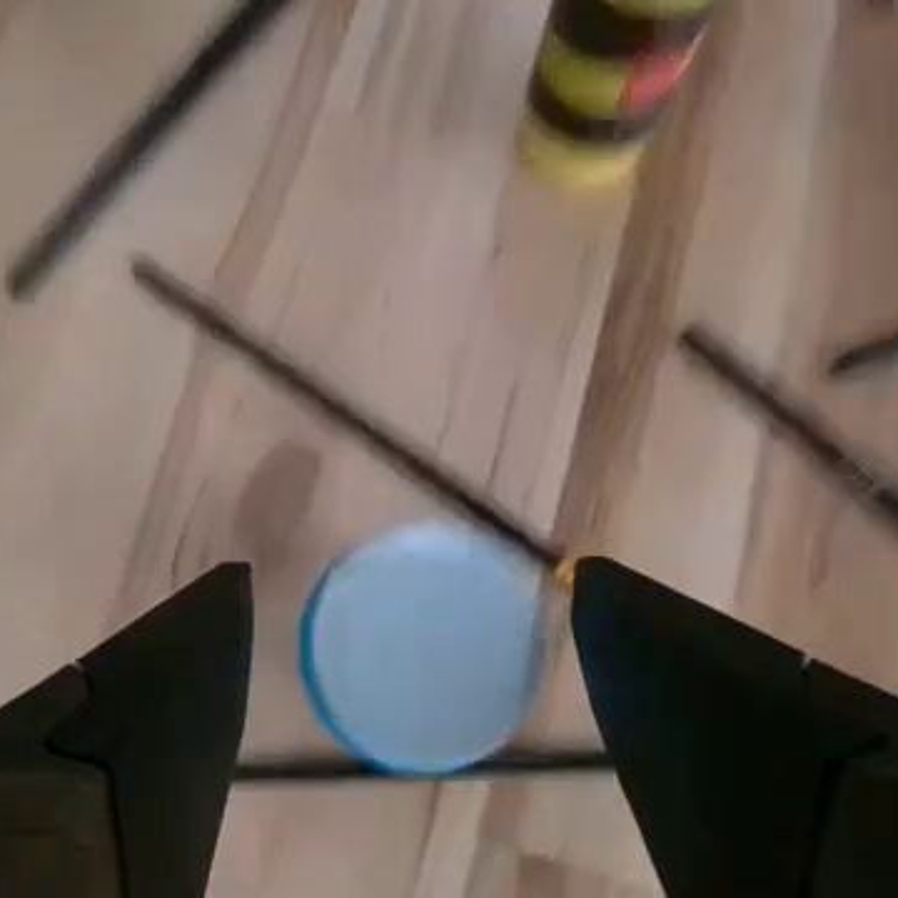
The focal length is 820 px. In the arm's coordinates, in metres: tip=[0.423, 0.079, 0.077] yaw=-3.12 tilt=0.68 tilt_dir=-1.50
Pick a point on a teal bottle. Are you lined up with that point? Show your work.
Teal bottle: pixel (427, 642)
Spot straight below the gripper: (429, 587)
Error right in the image ≈ -0.001 m
Error up in the image ≈ -0.008 m
Image right, in the arm's axes = (cos(yaw), sin(yaw)) = (cos(-3.12), sin(-3.12)) = (-1.000, -0.022)
Image up, in the arm's axes = (-sin(yaw), cos(yaw)) = (0.022, -1.000)
Move = error right × image right + error up × image up = -0.001 × (-1.000, -0.022) + (-0.008) × (0.022, -1.000) = (0.001, 0.008) m
New position = tip + move = (0.423, 0.079) + (0.001, 0.008) = (0.424, 0.087) m
Distance to move = √(0.001² + 0.008²) = 0.008 m
Lined up (within 0.02 m)? 0.008 < 0.02, so yes
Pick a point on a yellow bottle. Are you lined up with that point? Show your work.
Yellow bottle: pixel (602, 73)
Spot straight below the gripper: (429, 587)
Error right in the image ≈ 0.043 m
Error up in the image ≈ 0.117 m
Image right, in the arm's axes = (cos(yaw), sin(yaw)) = (cos(-3.12), sin(-3.12)) = (-1.000, -0.022)
Image up, in the arm's axes = (-sin(yaw), cos(yaw)) = (0.022, -1.000)
Move = error right × image right + error up × image up = 0.043 × (-1.000, -0.022) + 0.117 × (0.022, -1.000) = (-0.040, -0.118) m
New position = tip + move = (0.423, 0.079) + (-0.040, -0.118) = (0.383, -0.039) m
Distance to move = √((-0.040)² + (-0.118)²) = 0.125 m
Lined up (within 0.02 m)? 0.125 ≥ 0.02, so no
